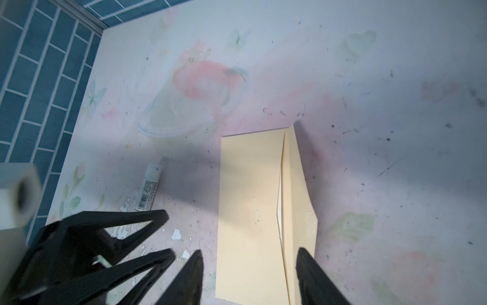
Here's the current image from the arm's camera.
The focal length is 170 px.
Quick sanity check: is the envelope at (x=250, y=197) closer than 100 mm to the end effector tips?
Nope
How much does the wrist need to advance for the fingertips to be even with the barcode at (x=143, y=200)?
186 mm
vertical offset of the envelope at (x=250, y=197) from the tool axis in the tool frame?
Down 72 mm
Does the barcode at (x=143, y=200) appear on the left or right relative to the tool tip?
Left
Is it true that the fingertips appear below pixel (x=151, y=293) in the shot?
Nope
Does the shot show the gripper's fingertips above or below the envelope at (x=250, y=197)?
Below
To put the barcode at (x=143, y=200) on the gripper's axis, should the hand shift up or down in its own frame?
Down
